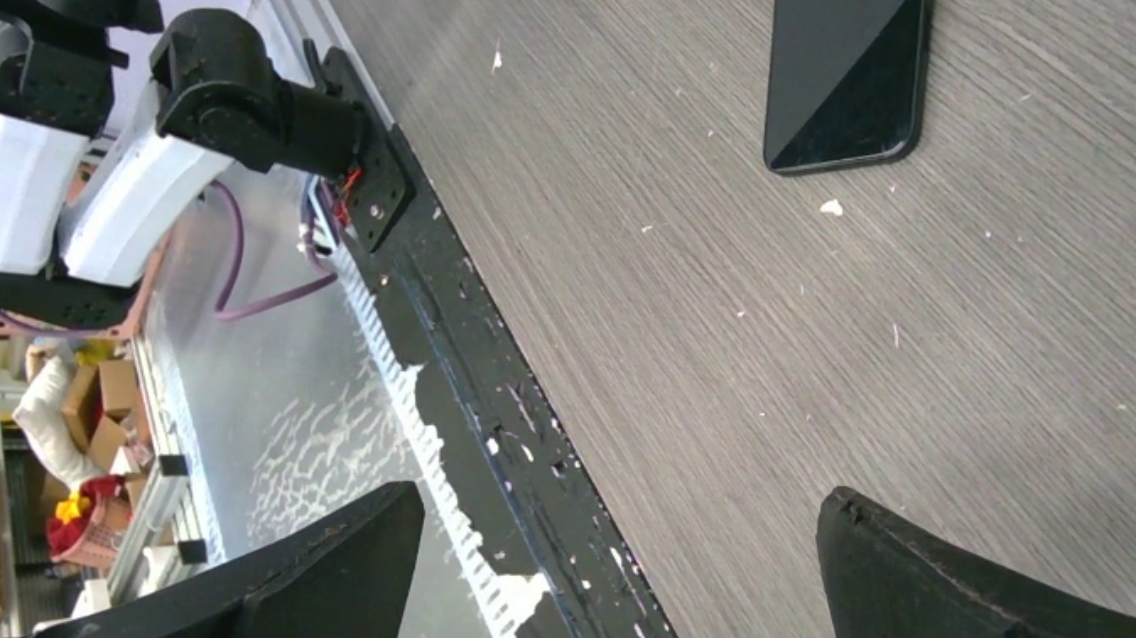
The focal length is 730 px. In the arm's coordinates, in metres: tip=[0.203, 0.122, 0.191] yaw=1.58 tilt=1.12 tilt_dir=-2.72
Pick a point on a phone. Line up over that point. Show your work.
Phone: at (848, 43)
Spot straight below the gripper: (913, 493)
Offset right in the image: about -0.015 m
Offset up in the image: about 0.192 m
Image right, in the arm's axes = (cos(yaw), sin(yaw)) = (cos(1.58), sin(1.58)) = (-0.009, 1.000)
Image up, in the arm's axes = (-sin(yaw), cos(yaw)) = (-1.000, -0.009)
Move = offset right * image right + offset up * image up = -0.015 * (-0.009, 1.000) + 0.192 * (-1.000, -0.009) = (-0.192, -0.017) m
Goal = tip + move = (0.203, 0.122) + (-0.192, -0.017) = (0.011, 0.105) m
Distance to move = sqrt((-0.192)^2 + (-0.017)^2) = 0.193 m
Lined up before the move (within 0.02 m)? 0.193 >= 0.02, so no
